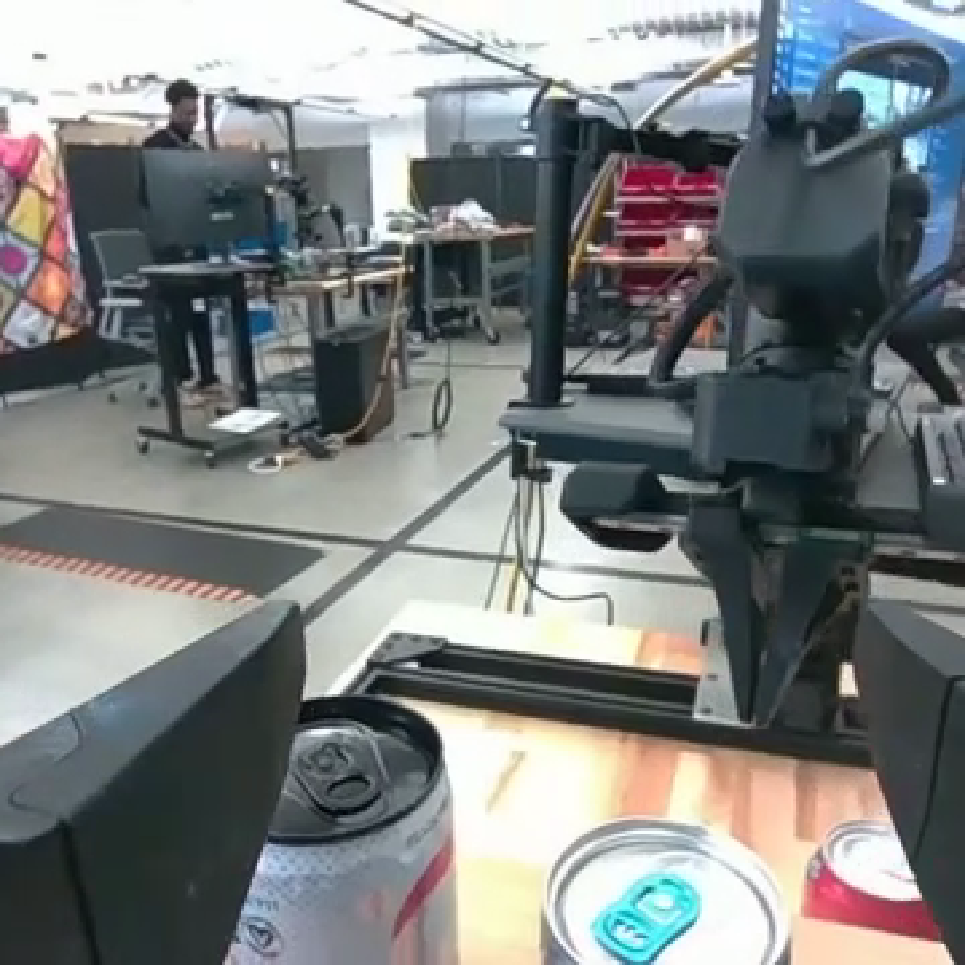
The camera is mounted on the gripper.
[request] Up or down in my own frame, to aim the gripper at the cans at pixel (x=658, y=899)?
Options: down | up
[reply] down
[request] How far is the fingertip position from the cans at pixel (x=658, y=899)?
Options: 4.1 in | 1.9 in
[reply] 4.1 in
